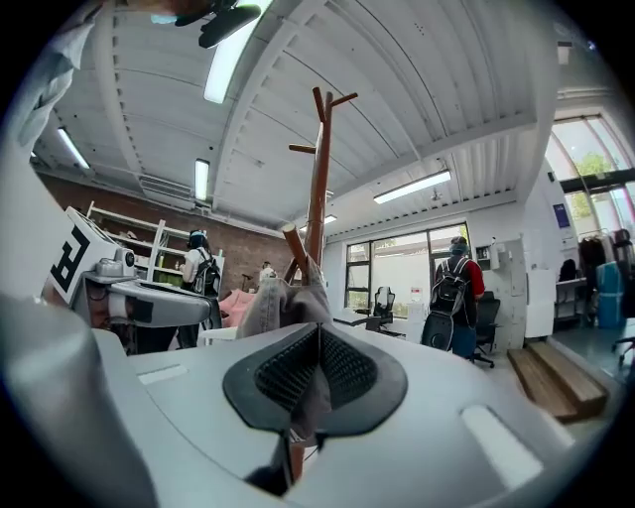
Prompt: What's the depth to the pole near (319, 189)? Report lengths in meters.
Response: Looks like 0.274 meters.

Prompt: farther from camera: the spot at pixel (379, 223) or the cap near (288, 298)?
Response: the spot at pixel (379, 223)

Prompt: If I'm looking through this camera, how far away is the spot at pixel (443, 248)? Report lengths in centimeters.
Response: Maybe 287.6 centimeters.

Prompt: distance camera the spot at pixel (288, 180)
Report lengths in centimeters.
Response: About 253.5 centimeters.

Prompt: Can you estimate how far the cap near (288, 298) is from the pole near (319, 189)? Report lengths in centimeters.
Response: That's roughly 21.1 centimeters.

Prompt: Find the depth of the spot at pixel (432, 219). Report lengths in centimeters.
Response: About 297.6 centimeters.

